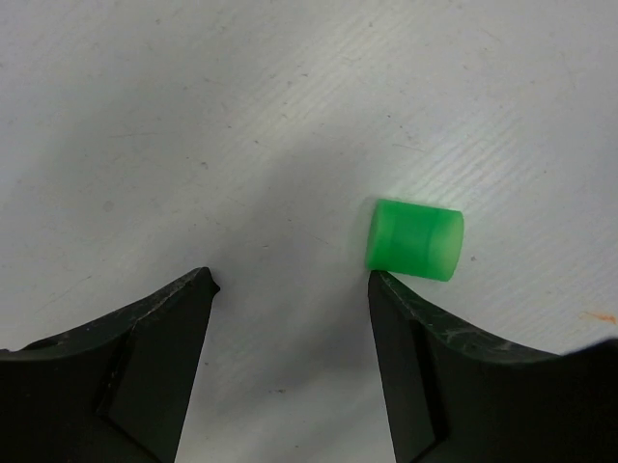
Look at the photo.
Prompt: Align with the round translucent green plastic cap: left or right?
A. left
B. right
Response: B. right

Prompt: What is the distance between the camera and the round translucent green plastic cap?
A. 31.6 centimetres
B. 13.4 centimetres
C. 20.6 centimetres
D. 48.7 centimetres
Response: B. 13.4 centimetres

